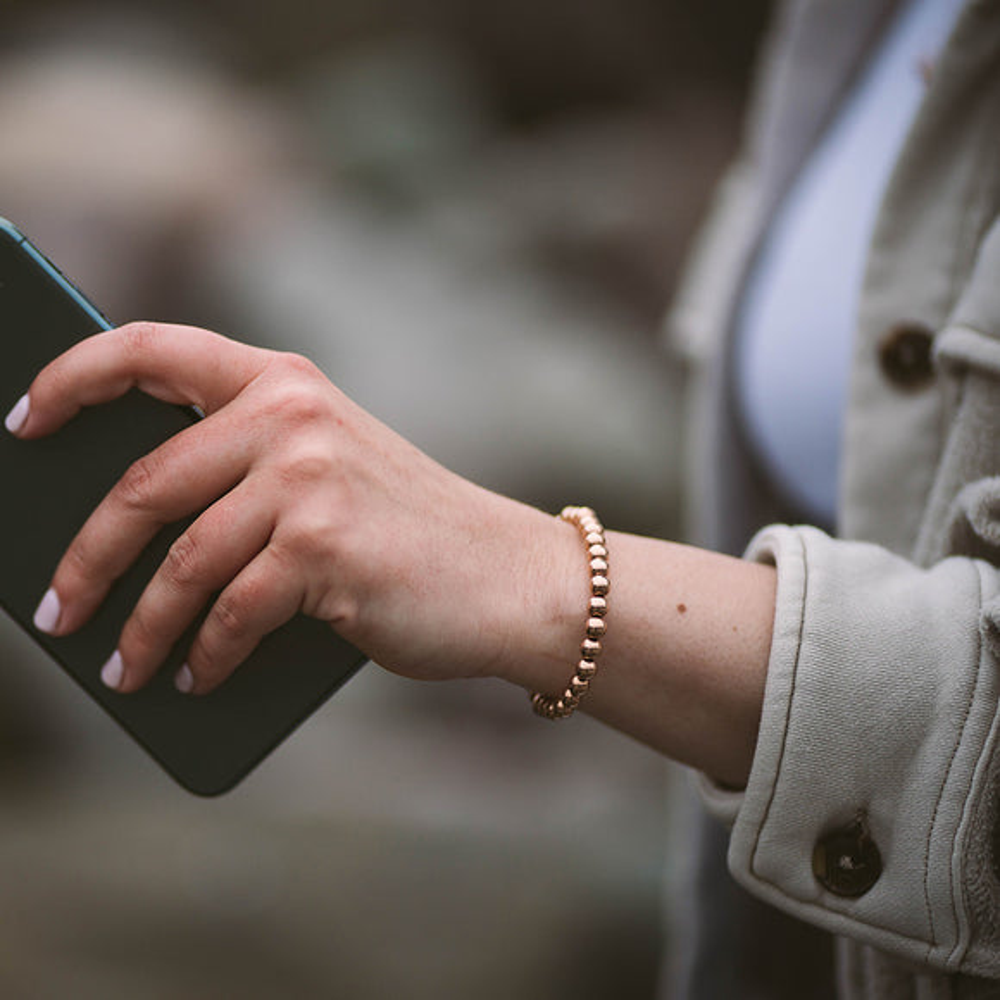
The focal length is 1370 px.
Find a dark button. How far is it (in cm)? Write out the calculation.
Position in the image: (847, 859)
Edge pixels: (838, 895), (861, 812)
Span in the image = sqrt((861 - 838)**2 + (895 - 812)**2) = 86 px
Actual span ~ 2.3 cm
Distance from the camera = focal length * actual span / span in the image = 1370 * 2.3 / 86 = 36.6 cm
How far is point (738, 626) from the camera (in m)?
0.36
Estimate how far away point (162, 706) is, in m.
0.38
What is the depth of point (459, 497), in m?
0.36
